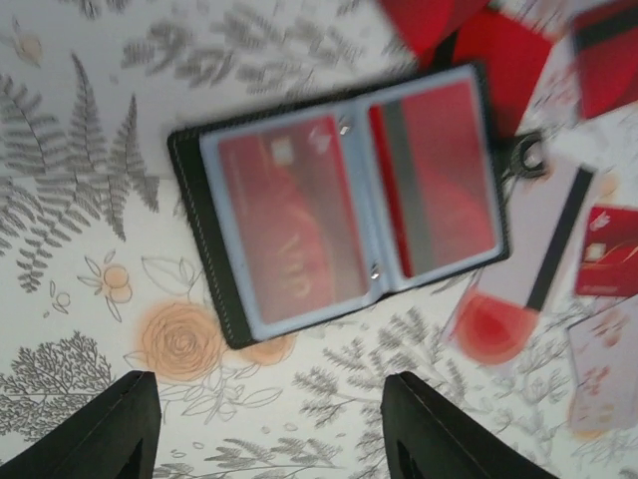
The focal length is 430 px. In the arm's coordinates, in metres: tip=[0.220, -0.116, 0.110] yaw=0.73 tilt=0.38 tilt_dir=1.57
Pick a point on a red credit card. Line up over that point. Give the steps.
Red credit card: pixel (616, 263)
Where the gripper would land: (213, 280)
Offset right in the picture ≈ 0.239 m
Offset up in the picture ≈ -0.010 m, ignoring height (the point only appears above the landing spot because of the viewpoint)
Picture right, in the arm's axes = (cos(yaw), sin(yaw)) = (cos(0.73), sin(0.73)) = (0.745, 0.667)
Picture up, in the arm's axes = (-sin(yaw), cos(yaw)) = (-0.667, 0.745)
Move = offset right × picture right + offset up × picture up = 0.239 × (0.745, 0.667) + (-0.010) × (-0.667, 0.745) = (0.185, 0.152) m
Target = tip + move = (0.220, -0.116) + (0.185, 0.152) = (0.405, 0.036) m
Length of the move = √(0.185² + 0.152²) = 0.239 m
Lined up before moving (within 0.02 m)? 0.239 ≥ 0.02, so no
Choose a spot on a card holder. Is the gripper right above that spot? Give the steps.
Card holder: pixel (341, 194)
Where the gripper would land: (213, 280)
Offset right in the picture ≈ 0.059 m
Offset up in the picture ≈ 0.037 m
Picture right, in the arm's axes = (cos(yaw), sin(yaw)) = (cos(0.73), sin(0.73)) = (0.745, 0.667)
Picture up, in the arm's axes = (-sin(yaw), cos(yaw)) = (-0.667, 0.745)
Move = offset right × picture right + offset up × picture up = 0.059 × (0.745, 0.667) + 0.037 × (-0.667, 0.745) = (0.019, 0.067) m
Target = tip + move = (0.220, -0.116) + (0.019, 0.067) = (0.239, -0.049) m
Length of the move = √(0.019² + 0.067²) = 0.070 m
Lined up (within 0.02 m)? 0.070 ≥ 0.02, so no
